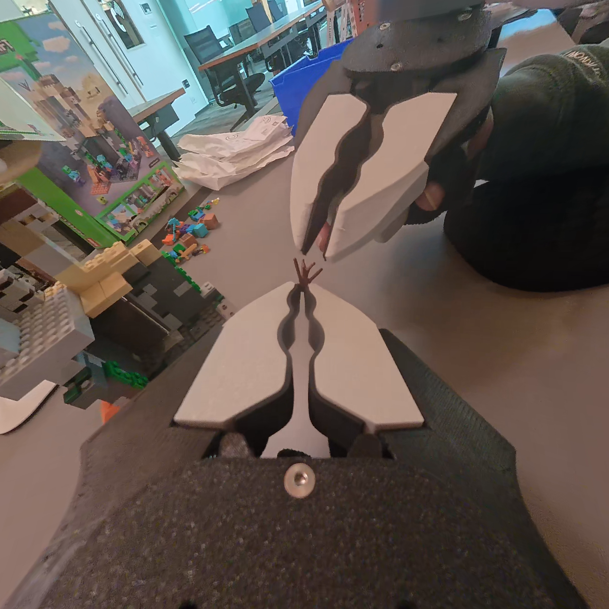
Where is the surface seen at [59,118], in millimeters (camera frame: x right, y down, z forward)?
(-352, -268, 367)

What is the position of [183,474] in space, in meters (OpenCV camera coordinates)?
(-0.024, 0.033, 0.050)

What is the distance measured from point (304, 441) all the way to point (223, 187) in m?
0.470

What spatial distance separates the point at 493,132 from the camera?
0.177 meters

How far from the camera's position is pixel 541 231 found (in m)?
0.184

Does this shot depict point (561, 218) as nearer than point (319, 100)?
No

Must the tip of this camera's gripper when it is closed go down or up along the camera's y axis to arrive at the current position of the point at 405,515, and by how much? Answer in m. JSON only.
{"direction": "down", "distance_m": 0.046}

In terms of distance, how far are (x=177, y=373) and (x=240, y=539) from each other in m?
0.047

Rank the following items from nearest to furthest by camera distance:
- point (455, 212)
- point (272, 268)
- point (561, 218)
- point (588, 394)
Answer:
point (588, 394) → point (561, 218) → point (455, 212) → point (272, 268)

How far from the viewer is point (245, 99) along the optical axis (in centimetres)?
274.6

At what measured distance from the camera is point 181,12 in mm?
4348

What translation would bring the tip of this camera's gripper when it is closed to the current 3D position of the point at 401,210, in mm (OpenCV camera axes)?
(44, -33, -30)

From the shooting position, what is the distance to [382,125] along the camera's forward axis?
0.392 ft

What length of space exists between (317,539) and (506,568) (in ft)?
0.096

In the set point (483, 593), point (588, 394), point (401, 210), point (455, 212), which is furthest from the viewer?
point (455, 212)

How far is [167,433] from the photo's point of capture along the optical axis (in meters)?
0.060

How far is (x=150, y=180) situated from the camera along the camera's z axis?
18.94 inches

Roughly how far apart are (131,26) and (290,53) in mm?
2885

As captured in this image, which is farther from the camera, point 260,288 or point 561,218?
point 260,288

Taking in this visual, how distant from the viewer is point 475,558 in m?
0.040

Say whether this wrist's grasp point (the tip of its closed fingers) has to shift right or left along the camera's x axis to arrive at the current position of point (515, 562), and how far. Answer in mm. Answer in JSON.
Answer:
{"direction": "right", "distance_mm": 35}

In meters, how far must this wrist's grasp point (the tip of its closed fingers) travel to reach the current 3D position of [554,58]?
0.229

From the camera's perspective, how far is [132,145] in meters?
0.453

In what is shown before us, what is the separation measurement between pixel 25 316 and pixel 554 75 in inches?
15.20

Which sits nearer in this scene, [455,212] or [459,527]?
[459,527]

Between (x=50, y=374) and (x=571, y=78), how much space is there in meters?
0.372

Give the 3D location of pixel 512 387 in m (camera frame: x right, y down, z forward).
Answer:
(0.120, 0.048, 0.148)
